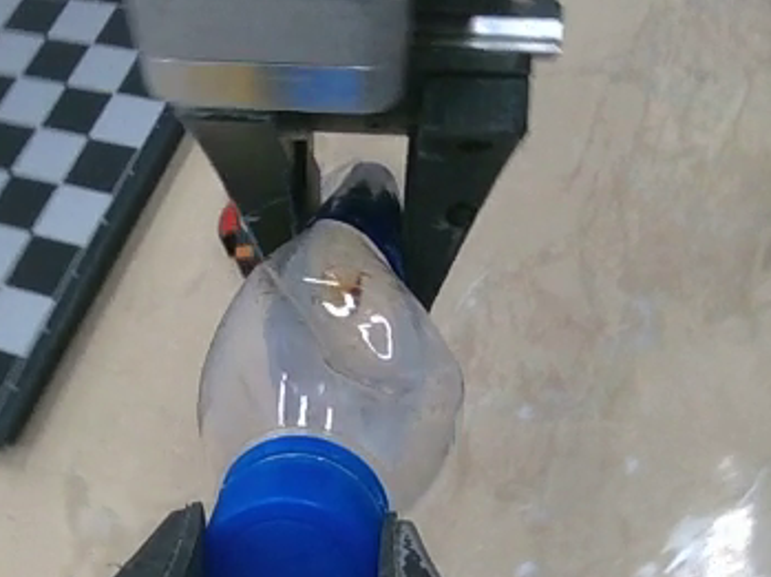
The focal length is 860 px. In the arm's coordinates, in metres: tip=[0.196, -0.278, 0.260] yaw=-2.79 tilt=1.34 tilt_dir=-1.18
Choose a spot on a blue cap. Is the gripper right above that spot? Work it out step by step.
Blue cap: at (303, 507)
Spot straight below the gripper: (291, 533)
Offset right in the image ≈ 0.005 m
Offset up in the image ≈ -0.002 m
Image right, in the arm's axes = (cos(yaw), sin(yaw)) = (cos(-2.79), sin(-2.79)) = (-0.939, -0.344)
Image up, in the arm's axes = (-sin(yaw), cos(yaw)) = (0.344, -0.939)
Move = offset right · image right + offset up · image up = 0.005 · (-0.939, -0.344) + (-0.002) · (0.344, -0.939) = (-0.005, 0.000) m
New position = tip + move = (0.196, -0.278) + (-0.005, 0.000) = (0.191, -0.278) m
Distance to move = √((-0.005)² + 0.000²) = 0.005 m
Lined up (within 0.02 m)? 0.005 < 0.02, so yes
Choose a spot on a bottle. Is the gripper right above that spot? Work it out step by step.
Bottle: at (332, 379)
Spot straight below the gripper: (291, 533)
Offset right in the image ≈ 0.005 m
Offset up in the image ≈ 0.034 m
Image right, in the arm's axes = (cos(yaw), sin(yaw)) = (cos(-2.79), sin(-2.79)) = (-0.939, -0.344)
Image up, in the arm's axes = (-sin(yaw), cos(yaw)) = (0.344, -0.939)
Move = offset right · image right + offset up · image up = 0.005 · (-0.939, -0.344) + 0.034 · (0.344, -0.939) = (0.007, -0.034) m
New position = tip + move = (0.196, -0.278) + (0.007, -0.034) = (0.203, -0.312) m
Distance to move = √(0.007² + (-0.034)²) = 0.035 m
Lined up (within 0.02 m)? 0.035 ≥ 0.02, so no
